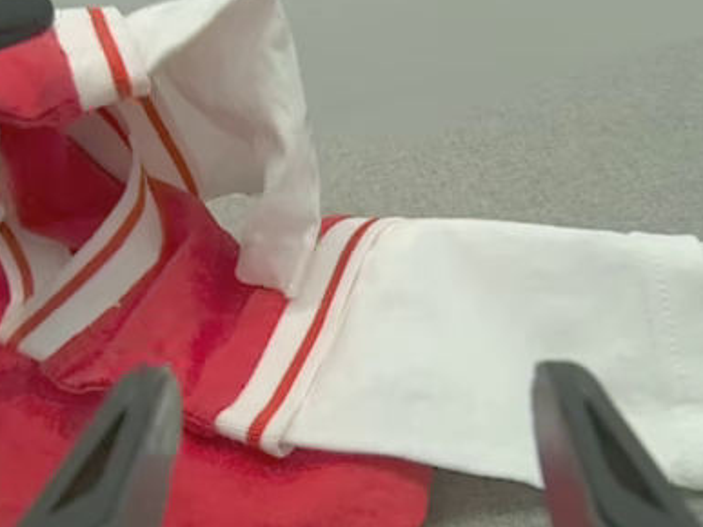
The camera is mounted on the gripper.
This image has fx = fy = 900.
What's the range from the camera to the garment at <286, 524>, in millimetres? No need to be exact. 201 millimeters
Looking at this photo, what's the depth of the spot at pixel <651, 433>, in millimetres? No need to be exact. 226 millimeters
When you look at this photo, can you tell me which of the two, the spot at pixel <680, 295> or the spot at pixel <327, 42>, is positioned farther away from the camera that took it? The spot at pixel <327, 42>
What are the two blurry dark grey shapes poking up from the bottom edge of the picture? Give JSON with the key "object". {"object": "gripper fingers"}
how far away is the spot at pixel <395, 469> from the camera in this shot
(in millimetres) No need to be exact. 216 millimeters
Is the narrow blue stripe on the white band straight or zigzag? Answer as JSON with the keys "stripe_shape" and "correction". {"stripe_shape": "roughly straight", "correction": "the stripe is orange-red, not blue"}
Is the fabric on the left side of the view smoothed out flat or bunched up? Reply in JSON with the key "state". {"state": "bunched up"}
